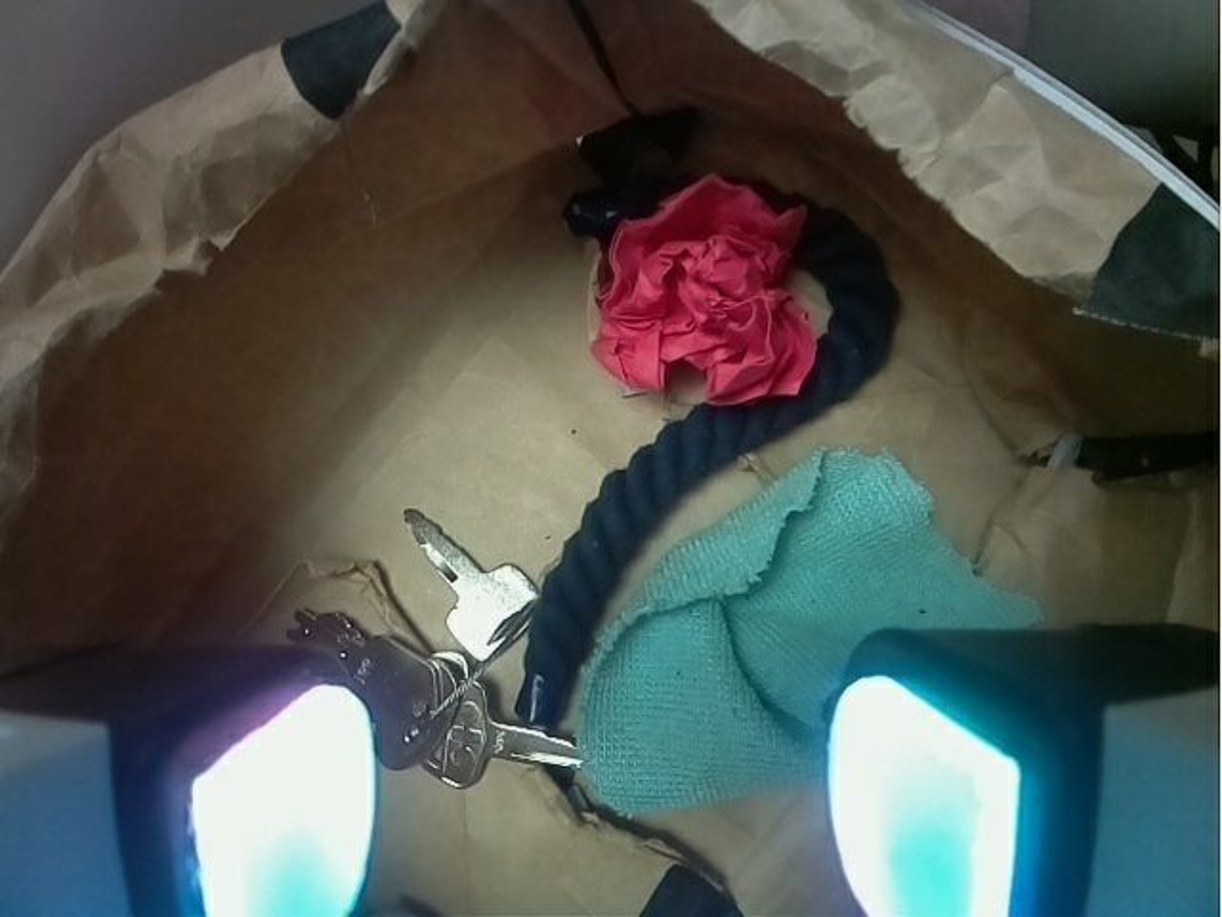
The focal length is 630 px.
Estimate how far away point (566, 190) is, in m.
0.195
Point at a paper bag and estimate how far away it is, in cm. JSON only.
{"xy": [230, 363], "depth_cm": 16.1}
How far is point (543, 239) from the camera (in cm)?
19.8
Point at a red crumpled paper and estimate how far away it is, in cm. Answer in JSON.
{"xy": [703, 291], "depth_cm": 14.7}
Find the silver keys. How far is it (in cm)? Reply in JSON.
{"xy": [447, 660], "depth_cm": 17.8}
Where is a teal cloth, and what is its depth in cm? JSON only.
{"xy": [802, 621], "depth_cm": 16.5}
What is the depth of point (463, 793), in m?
0.171
